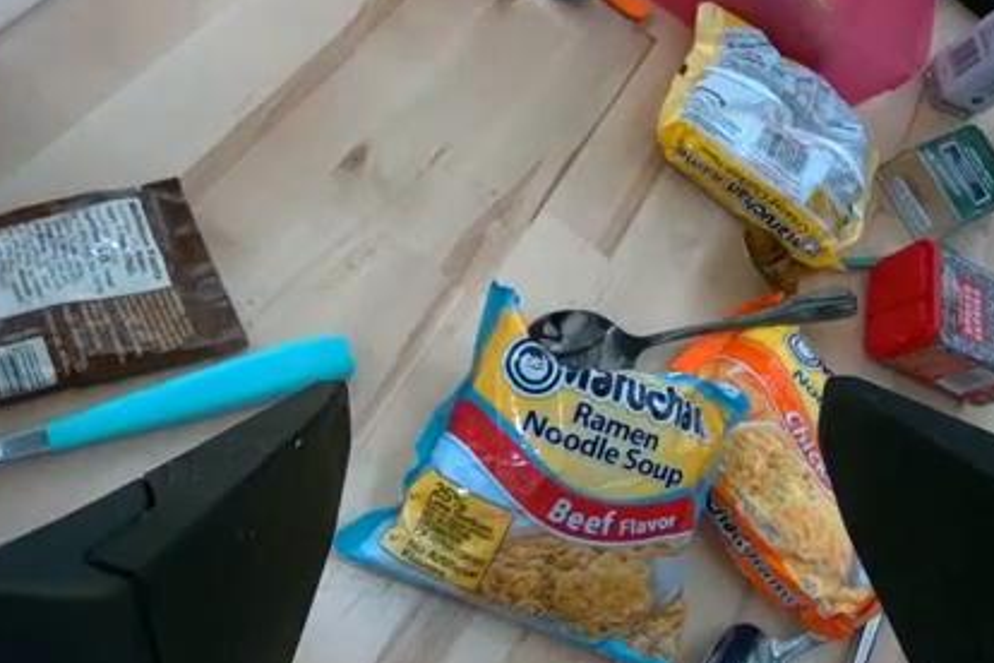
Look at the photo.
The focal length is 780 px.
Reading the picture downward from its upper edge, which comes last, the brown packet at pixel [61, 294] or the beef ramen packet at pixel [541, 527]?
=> the beef ramen packet
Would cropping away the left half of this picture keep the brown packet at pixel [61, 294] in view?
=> no
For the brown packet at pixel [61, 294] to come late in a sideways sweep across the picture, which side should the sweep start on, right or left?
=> right
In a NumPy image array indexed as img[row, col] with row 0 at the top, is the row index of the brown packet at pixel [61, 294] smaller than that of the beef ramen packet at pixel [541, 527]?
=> yes
